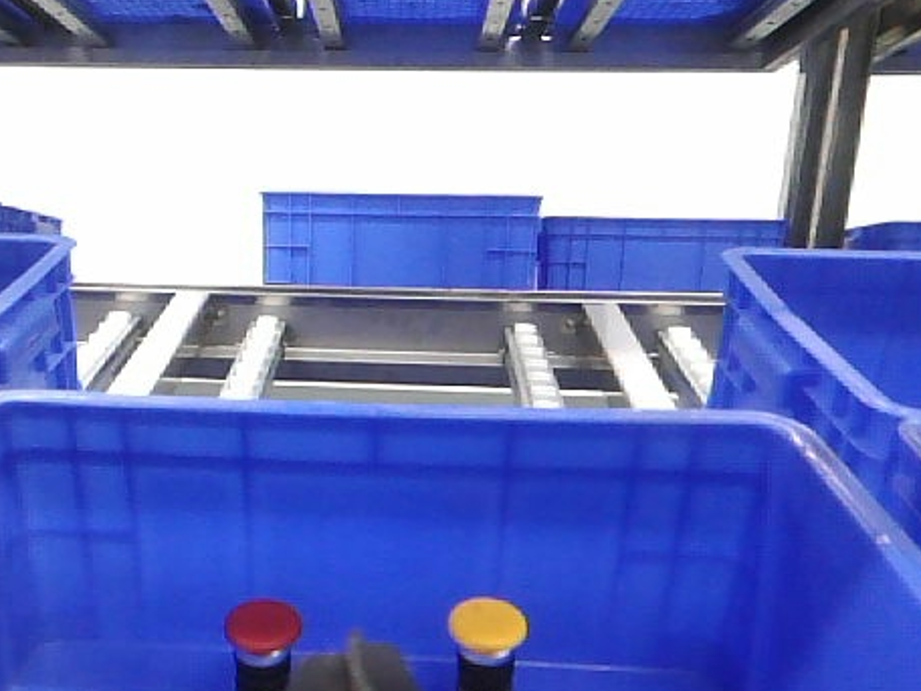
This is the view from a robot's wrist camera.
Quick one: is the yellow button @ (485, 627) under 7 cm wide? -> yes
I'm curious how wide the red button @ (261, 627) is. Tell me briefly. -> A grasp on the red button @ (261, 627) requires a jaw opening of about 3.8 cm.
